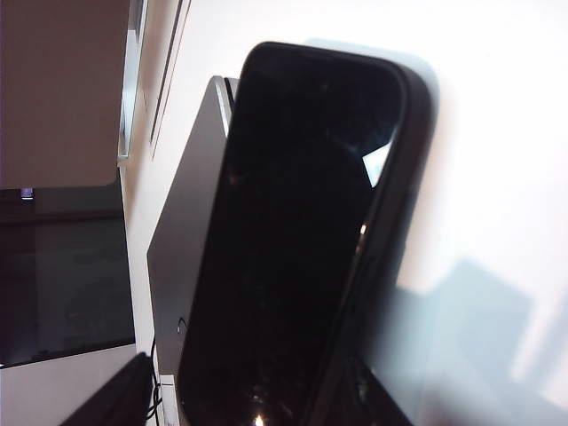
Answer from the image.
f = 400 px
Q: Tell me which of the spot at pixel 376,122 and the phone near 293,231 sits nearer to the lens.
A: The spot at pixel 376,122.
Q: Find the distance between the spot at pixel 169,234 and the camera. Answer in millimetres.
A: 318 millimetres.
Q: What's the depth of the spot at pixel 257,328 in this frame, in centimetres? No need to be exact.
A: 14 centimetres.
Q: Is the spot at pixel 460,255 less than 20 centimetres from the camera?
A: Yes.
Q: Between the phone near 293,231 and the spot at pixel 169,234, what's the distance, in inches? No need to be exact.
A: 8 inches.
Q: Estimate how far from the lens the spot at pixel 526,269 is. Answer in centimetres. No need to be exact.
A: 8 centimetres.
